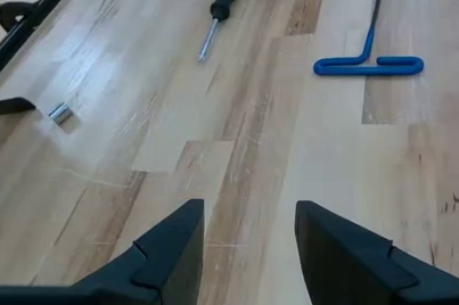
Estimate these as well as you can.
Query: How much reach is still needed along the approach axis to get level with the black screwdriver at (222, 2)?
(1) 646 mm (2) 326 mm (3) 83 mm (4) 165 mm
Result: (2)
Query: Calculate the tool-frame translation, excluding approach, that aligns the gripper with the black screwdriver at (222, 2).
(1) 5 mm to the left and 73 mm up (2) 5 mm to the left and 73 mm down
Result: (1)
